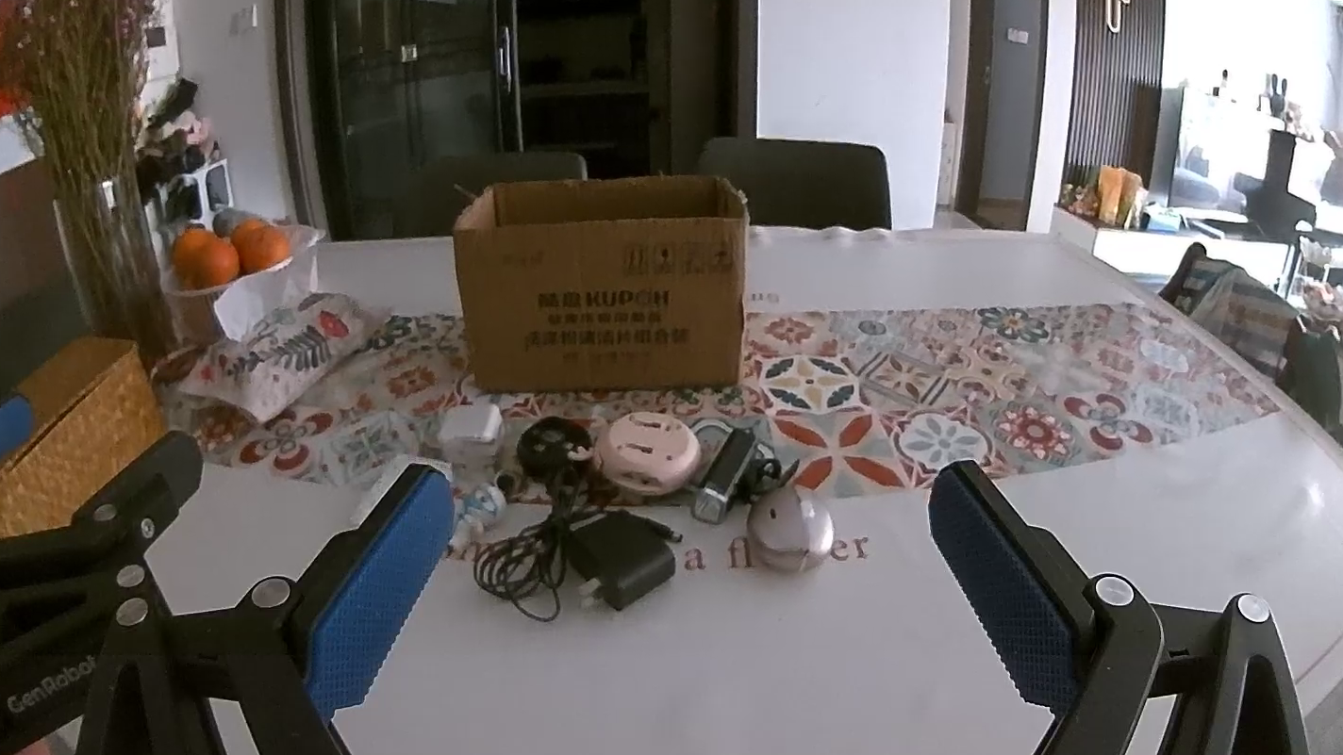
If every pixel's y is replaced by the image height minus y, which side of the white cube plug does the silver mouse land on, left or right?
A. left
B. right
B
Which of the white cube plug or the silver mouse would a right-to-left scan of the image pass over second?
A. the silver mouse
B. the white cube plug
B
